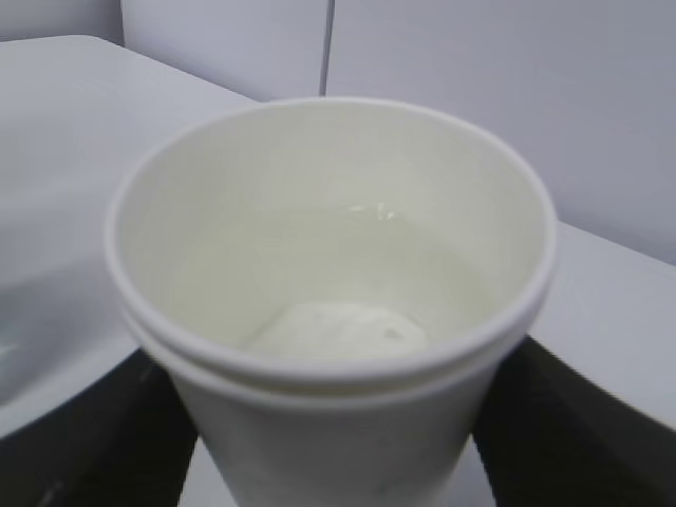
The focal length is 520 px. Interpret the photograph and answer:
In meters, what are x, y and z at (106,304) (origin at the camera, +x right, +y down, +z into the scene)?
(-0.107, 0.032, 0.238)

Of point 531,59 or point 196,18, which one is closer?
point 531,59

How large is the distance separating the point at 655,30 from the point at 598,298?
0.513ft

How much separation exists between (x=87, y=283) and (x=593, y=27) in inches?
12.46

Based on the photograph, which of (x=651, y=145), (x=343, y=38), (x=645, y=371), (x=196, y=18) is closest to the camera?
(x=645, y=371)

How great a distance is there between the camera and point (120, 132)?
1.299ft

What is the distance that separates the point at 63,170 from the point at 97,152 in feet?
0.10

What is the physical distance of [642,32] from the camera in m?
0.30

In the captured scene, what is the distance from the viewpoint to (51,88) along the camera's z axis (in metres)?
0.46

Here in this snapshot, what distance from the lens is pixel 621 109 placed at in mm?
319

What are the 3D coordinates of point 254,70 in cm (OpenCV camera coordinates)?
(-8.3, -15.7, 49.9)

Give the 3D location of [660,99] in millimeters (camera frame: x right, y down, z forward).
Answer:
(187, -79, 306)

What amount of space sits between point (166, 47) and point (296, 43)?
0.639ft

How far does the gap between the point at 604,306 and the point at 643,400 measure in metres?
0.06

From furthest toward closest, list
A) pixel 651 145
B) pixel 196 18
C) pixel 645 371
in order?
pixel 196 18 > pixel 651 145 > pixel 645 371

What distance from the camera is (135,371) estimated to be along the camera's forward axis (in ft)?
0.28

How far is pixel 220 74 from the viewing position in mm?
531

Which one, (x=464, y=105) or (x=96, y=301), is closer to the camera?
(x=96, y=301)

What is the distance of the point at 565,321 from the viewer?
0.848ft

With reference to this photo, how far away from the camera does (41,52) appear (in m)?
0.55

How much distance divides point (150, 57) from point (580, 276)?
1.702 feet

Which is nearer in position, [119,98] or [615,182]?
[615,182]

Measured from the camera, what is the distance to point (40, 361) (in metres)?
0.21
